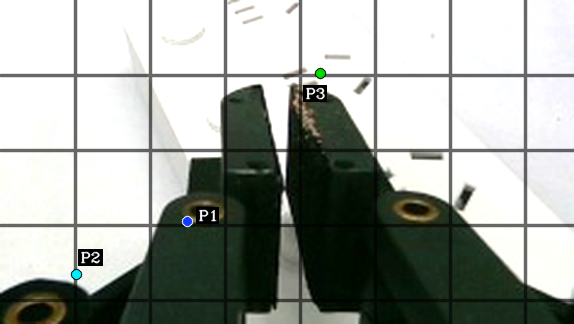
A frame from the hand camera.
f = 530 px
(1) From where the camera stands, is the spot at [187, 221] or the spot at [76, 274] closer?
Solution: spot at [187, 221]
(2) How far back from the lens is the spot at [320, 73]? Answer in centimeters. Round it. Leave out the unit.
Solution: 15
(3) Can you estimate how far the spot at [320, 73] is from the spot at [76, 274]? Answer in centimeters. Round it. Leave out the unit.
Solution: 9
